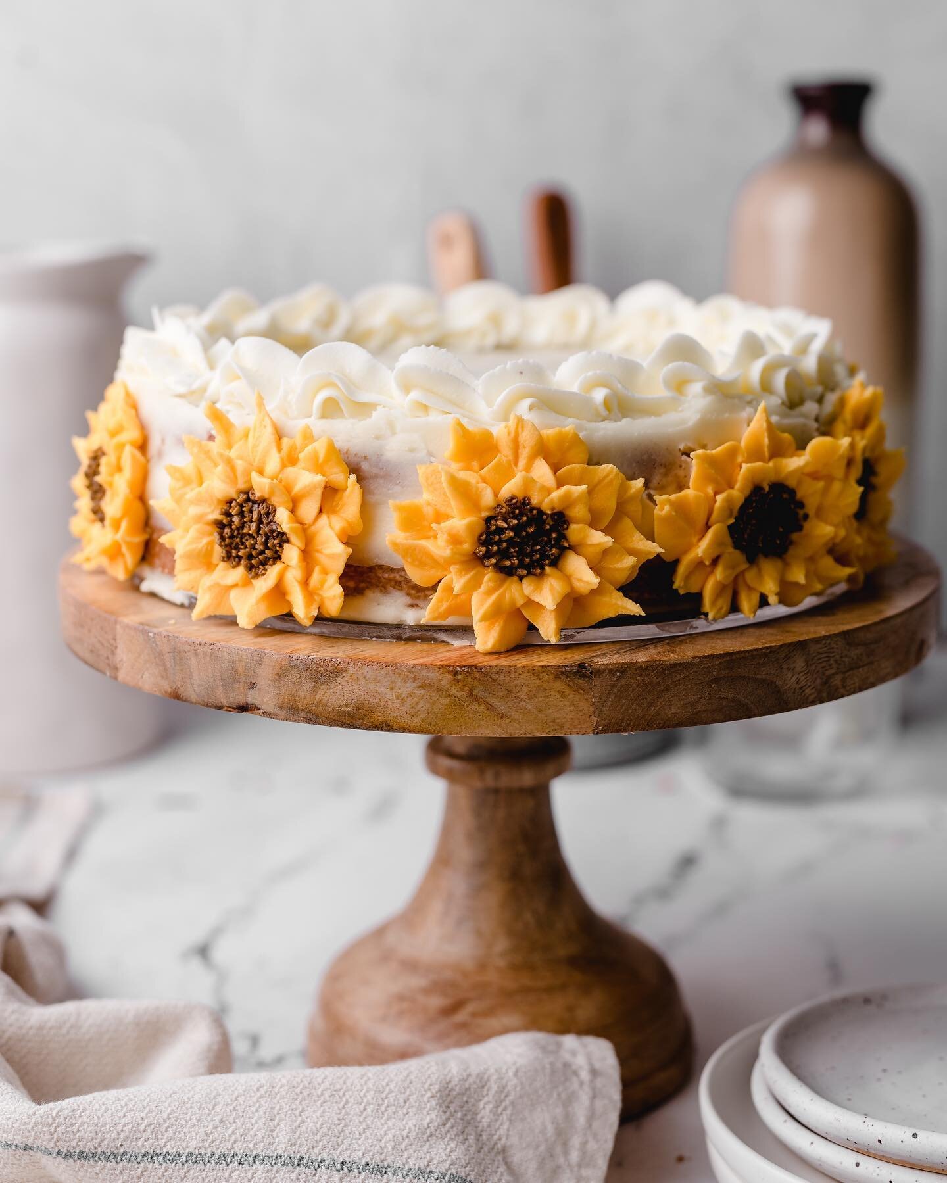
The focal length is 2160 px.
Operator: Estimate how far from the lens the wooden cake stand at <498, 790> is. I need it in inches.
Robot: It's about 30.4 inches away.
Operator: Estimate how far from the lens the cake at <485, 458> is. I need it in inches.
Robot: It's about 25.6 inches away.
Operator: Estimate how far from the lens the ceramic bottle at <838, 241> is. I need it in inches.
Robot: It's about 39.3 inches away.
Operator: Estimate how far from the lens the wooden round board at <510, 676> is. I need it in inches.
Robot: It's about 25.0 inches away.
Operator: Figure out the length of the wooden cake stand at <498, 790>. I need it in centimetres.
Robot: That's around 27.7 centimetres.
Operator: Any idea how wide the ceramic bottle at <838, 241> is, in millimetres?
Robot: About 92 millimetres, judging by the image.
